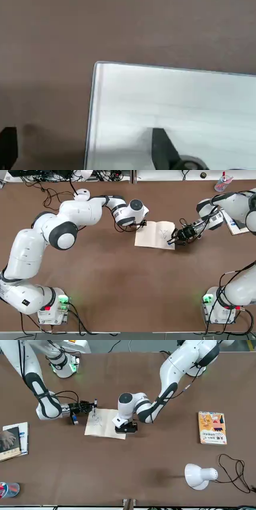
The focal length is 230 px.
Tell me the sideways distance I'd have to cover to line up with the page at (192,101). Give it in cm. 6.9 to the right
